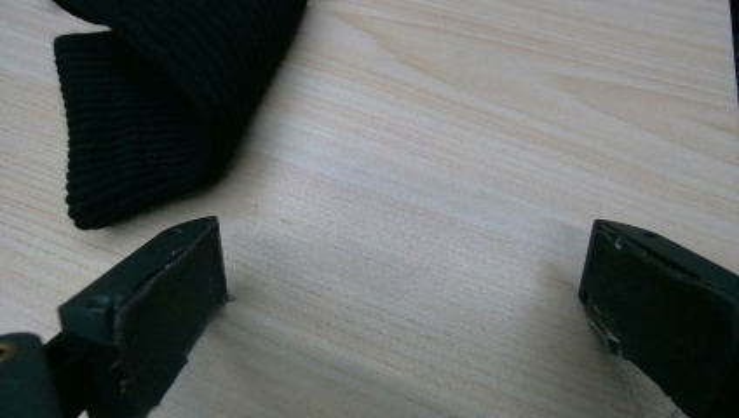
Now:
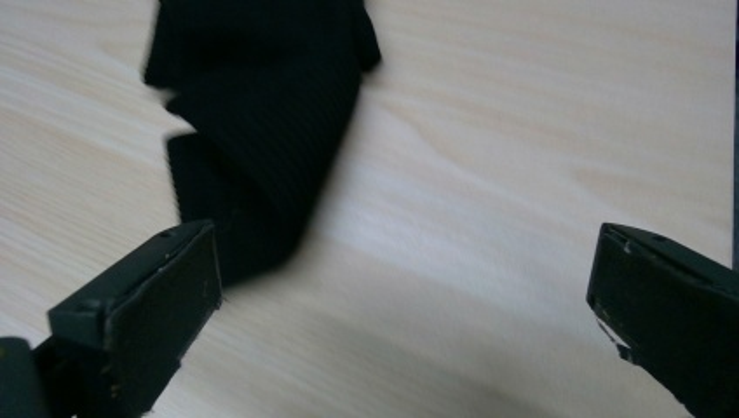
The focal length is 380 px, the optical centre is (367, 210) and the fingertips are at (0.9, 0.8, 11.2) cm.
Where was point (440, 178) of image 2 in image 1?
[404, 89]
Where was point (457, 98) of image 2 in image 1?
[423, 7]
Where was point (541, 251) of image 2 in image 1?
[526, 164]
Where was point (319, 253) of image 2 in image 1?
[253, 173]
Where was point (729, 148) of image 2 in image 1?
[729, 53]
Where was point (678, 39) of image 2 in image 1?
out of view
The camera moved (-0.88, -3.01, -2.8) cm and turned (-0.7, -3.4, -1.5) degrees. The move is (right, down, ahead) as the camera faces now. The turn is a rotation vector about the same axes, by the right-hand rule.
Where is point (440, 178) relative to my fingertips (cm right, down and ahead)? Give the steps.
Match in image 1: (404, 89)
Lens distortion: small
Corrected for the turn = (404, 89) rotated by (0.7, 3.4, 1.5) degrees = (430, 84)
Parallax in y = 84 - 178 = -94 px
Pixels from centre = 84 - 210 = -126 px
Depth = (focal length × move down - pixels from centre × move ahead) / parallax = (380 × (-3.01) - (-126) × (-2.8)) / (-94) = (-1143.8 - 352.8) / (-94) = -1496.6 / (-94) = 15.9 cm
Right of the camera = (x - centre x) × depth / focal length = (440 - 367) × 15.9 / 380 = 3.1 cm
Down from the camera = (y - centre y) × depth / focal length = (178 - 210) × 15.9 / 380 = -1.3 cm
Offset = (right, down, depth) - fingertips = (3.1, -1.3, 15.9) - (0.9, 0.8, 11.2) = (2.2, -2.1, 4.7) cm
Would closing now pinch that exact spot? no
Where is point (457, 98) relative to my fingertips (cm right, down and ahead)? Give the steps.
Match in image 1: (423, 7)
Lens distortion: small
Corrected for the turn = (423, 7) rotated by (0.7, 3.4, 1.5) degrees = (452, 1)
Parallax in y = 1 - 98 = -97 px
Pixels from centre = 1 - 210 = -209 px
Depth = (focal length × move down - pixels from centre × move ahead) / parallax = (380 × (-3.01) - (-209) × (-2.8)) / (-97) = (-1143.8 - 585.2) / (-97) = -1729 / (-97) = 17.8 cm
Right of the camera = (x - centre x) × depth / focal length = (457 - 367) × 17.8 / 380 = 4.2 cm
Down from the camera = (y - centre y) × depth / focal length = (98 - 210) × 17.8 / 380 = -5.2 cm
Offset = (right, down, depth) - fingertips = (4.2, -5.2, 17.8) - (0.9, 0.8, 11.2) = (3.3, -6.0, 6.6) cm
Would closing now pinch that exact spot? no
